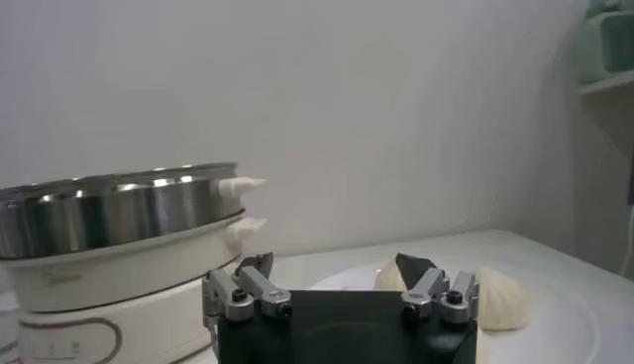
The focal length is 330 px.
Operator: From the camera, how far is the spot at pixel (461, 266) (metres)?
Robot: 0.551 m
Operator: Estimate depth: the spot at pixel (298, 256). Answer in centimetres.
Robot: 73.2 cm
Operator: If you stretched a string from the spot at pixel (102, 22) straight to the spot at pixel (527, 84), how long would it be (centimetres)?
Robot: 89.1 cm
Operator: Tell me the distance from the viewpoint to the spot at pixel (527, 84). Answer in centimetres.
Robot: 71.0 cm
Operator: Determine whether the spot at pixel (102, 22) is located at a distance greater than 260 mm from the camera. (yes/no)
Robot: Yes
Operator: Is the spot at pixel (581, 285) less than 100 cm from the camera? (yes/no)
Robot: Yes
